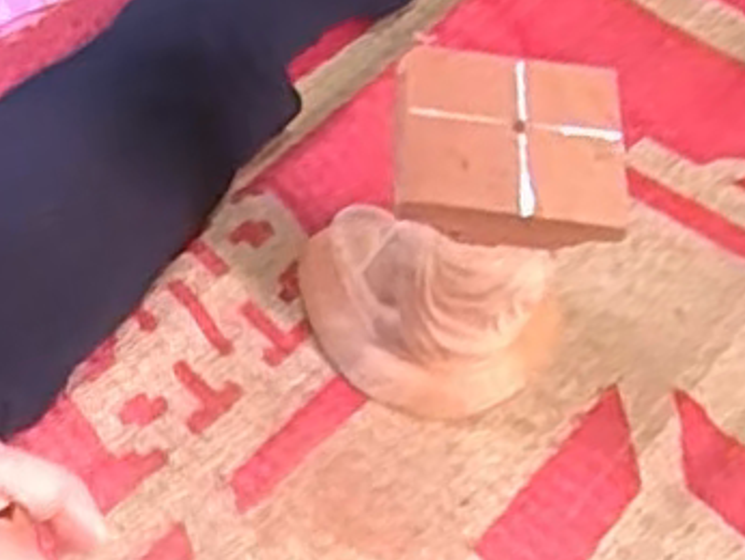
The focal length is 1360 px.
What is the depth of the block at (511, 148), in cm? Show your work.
Endpoints: (394, 148), (626, 148)
Physical size ≈ 8.1 cm
Size in pixels = 626 − 394 = 232 px
Depth = focal length × physical size / size in pixels = 1360 × 8.1 / 232 = 47.5 cm
